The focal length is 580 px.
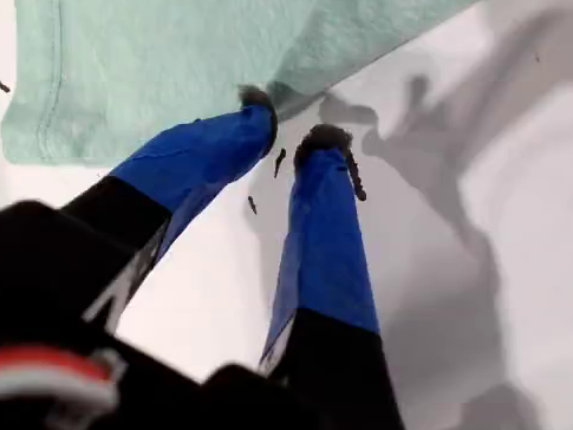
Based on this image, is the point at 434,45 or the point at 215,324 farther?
the point at 215,324

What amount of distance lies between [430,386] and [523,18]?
11.8cm

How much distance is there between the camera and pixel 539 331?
0.171 m

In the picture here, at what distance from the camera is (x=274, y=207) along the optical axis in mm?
206

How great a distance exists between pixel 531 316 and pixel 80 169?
7.13 inches

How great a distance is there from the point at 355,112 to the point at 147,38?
3.22 inches

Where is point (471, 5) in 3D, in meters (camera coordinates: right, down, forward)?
(0.051, -0.058, 0.156)

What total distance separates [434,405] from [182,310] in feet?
0.345

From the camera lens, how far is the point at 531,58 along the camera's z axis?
0.154 metres

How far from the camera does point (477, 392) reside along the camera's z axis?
18.6 cm

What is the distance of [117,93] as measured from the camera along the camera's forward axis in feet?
0.725

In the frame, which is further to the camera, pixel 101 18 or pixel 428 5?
pixel 101 18

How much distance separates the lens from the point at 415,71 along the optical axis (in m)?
0.170

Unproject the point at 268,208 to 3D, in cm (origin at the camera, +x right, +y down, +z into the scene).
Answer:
(-0.6, -0.2, 20.7)

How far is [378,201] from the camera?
186 millimetres

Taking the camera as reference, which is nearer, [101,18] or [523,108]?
[523,108]

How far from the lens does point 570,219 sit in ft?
0.524

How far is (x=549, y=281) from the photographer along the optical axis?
0.546 feet

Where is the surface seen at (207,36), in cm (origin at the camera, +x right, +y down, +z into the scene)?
(-2.7, -6.1, 19.5)

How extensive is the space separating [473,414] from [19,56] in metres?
0.221

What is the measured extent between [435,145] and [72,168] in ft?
0.506
